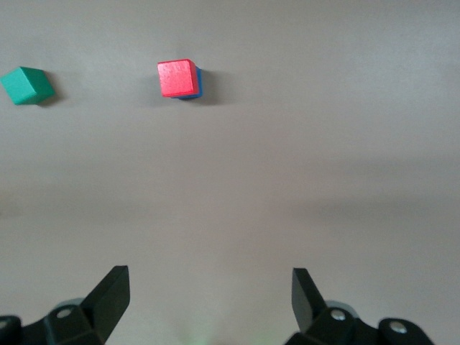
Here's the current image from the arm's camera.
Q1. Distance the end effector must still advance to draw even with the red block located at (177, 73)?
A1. 274 millimeters ahead.

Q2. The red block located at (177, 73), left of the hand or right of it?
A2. Looks like left.

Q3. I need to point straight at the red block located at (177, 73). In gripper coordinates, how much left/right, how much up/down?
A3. It's 67 millimeters left and 179 millimeters up in the gripper's frame.

